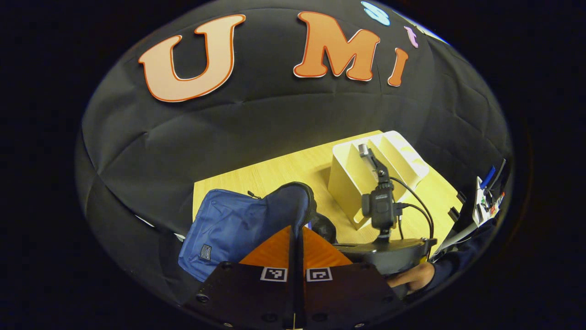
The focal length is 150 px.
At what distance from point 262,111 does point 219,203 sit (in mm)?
354

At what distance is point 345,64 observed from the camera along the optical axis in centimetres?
35.7

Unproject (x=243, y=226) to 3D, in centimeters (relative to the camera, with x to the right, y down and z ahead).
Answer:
(-12.6, 16.8, 33.9)

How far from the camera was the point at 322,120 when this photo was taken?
581 mm

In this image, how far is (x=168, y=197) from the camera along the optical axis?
468 mm

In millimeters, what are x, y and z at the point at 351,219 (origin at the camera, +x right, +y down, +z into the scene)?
(193, 183, 418)

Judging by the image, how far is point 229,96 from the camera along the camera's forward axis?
35.8 centimetres

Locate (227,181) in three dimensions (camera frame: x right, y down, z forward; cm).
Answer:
(-27.4, 6.0, 58.4)

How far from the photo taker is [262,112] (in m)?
0.450

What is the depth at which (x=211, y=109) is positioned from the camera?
14.58 inches

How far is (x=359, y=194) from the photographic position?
341 mm

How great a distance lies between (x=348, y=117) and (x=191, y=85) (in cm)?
65.3

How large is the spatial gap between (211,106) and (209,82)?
9.3 cm

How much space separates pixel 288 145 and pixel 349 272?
23.82 inches

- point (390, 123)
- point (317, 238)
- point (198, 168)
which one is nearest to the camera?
point (317, 238)

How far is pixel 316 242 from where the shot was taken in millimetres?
107

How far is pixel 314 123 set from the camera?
57.7 centimetres

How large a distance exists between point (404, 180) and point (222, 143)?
2.211ft

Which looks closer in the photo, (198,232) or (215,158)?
(198,232)

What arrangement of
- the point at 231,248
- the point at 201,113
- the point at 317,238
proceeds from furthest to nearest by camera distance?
the point at 201,113 > the point at 231,248 > the point at 317,238

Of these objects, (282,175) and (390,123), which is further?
(390,123)

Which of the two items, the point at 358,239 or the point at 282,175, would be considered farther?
the point at 282,175

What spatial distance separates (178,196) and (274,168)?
0.482 m
